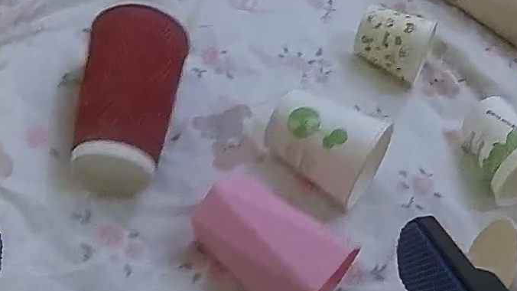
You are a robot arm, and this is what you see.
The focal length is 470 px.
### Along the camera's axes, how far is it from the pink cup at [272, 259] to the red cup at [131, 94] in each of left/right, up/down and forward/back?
8.9 centimeters to the left / 9.2 centimeters up / 7.4 centimeters forward.

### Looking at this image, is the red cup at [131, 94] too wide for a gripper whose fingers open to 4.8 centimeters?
Yes.

